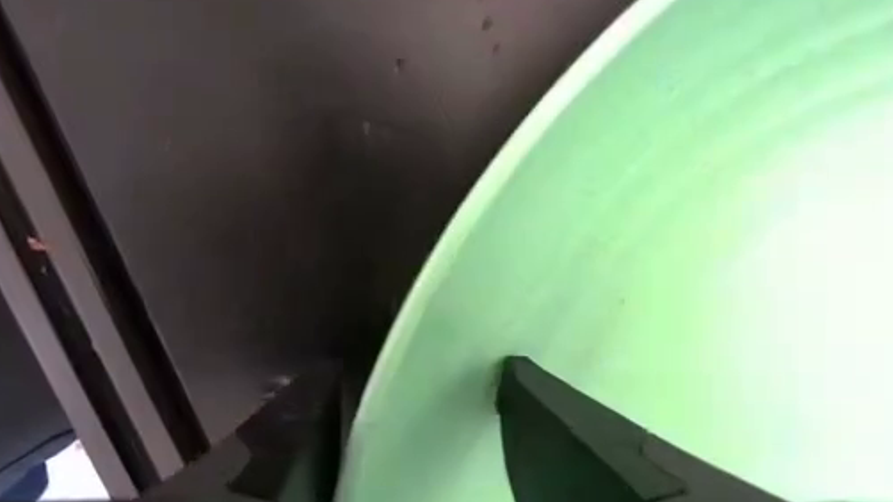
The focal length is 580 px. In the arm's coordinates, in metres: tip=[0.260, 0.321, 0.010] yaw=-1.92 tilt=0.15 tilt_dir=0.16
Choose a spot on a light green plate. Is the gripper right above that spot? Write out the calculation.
Light green plate: pixel (689, 246)
Spot straight below the gripper: (427, 393)
Error right in the picture ≈ 0.046 m
Error up in the picture ≈ 0.028 m
Picture right, in the arm's axes = (cos(yaw), sin(yaw)) = (cos(-1.92), sin(-1.92)) = (-0.342, -0.940)
Picture up, in the arm's axes = (-sin(yaw), cos(yaw)) = (0.940, -0.342)
Move = error right × picture right + error up × picture up = 0.046 × (-0.342, -0.940) + 0.028 × (0.940, -0.342) = (0.011, -0.053) m
New position = tip + move = (0.260, 0.321) + (0.011, -0.053) = (0.271, 0.268) m
Length of the move = √(0.011² + (-0.053)²) = 0.054 m
Lined up (within 0.02 m)? 0.054 ≥ 0.02, so no
